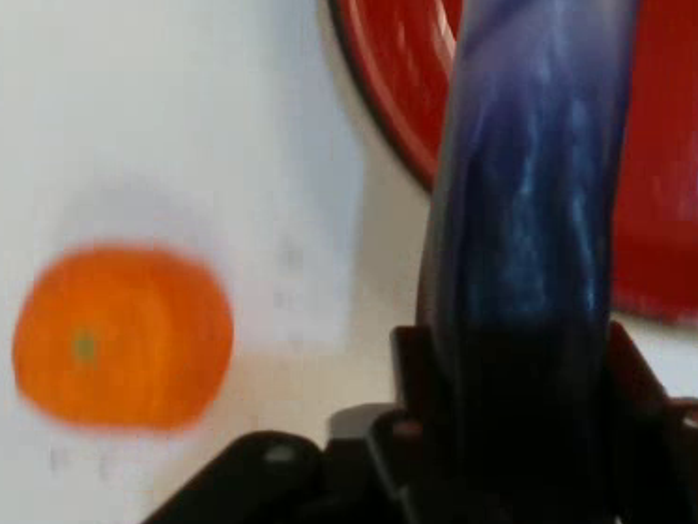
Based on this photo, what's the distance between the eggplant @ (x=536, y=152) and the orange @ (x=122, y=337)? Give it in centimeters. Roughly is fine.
19 cm or so.

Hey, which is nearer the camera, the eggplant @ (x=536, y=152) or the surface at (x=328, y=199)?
The eggplant @ (x=536, y=152) is nearer.

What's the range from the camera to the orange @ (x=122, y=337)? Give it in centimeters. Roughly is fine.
Its depth is about 32 cm.

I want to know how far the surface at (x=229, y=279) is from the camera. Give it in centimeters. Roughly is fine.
The camera is 36 cm from the surface at (x=229, y=279).

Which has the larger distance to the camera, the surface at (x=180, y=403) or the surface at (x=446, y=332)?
That would be the surface at (x=180, y=403).

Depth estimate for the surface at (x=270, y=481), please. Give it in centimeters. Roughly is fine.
Estimated at 13 cm.

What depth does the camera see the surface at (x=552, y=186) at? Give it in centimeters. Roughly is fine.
Somewhere near 15 cm.

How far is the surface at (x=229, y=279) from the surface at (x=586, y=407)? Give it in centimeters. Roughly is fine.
Roughly 22 cm.

